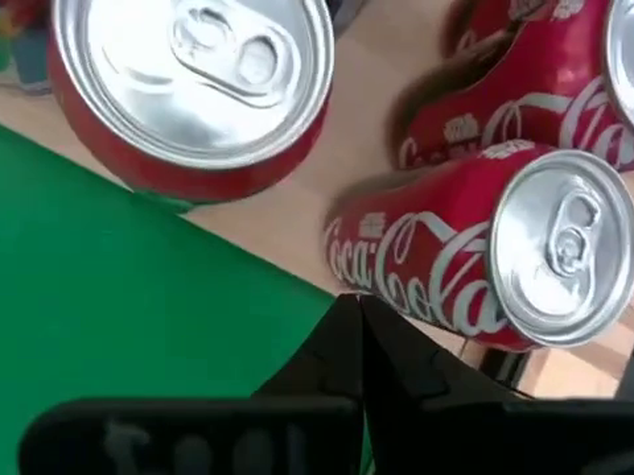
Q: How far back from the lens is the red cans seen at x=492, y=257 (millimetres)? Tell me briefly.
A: Approximately 116mm.
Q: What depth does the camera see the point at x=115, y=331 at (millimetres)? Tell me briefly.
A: Roughly 228mm from the viewpoint.
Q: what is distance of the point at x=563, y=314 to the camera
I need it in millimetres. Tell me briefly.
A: Close to 121mm.
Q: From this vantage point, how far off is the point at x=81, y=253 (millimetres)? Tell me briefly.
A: About 223mm.
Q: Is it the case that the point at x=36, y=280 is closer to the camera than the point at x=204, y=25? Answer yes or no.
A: No.
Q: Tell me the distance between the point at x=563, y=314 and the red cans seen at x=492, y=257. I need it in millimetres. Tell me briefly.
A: Just about 28mm.
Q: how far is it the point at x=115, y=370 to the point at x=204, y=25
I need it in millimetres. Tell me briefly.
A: Roughly 205mm in a straight line.
